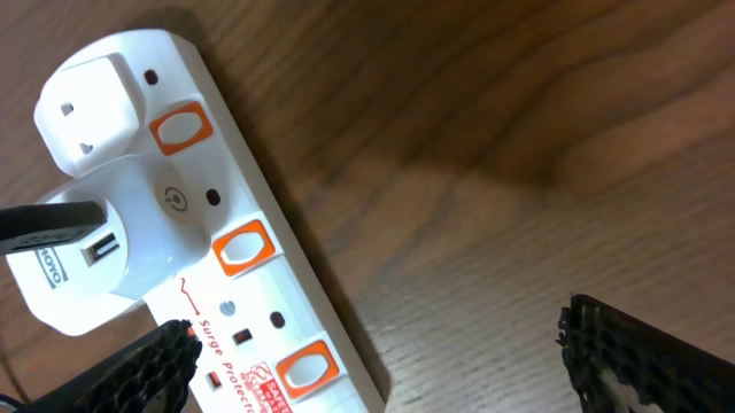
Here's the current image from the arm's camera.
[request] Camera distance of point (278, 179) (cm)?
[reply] 16
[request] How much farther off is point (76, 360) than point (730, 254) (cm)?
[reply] 7
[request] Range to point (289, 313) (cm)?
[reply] 14
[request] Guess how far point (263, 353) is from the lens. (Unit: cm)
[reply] 15
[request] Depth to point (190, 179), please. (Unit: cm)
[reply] 14
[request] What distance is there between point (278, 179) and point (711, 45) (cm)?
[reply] 17
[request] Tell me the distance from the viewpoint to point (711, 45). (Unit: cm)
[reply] 13
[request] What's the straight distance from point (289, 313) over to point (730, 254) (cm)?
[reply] 16
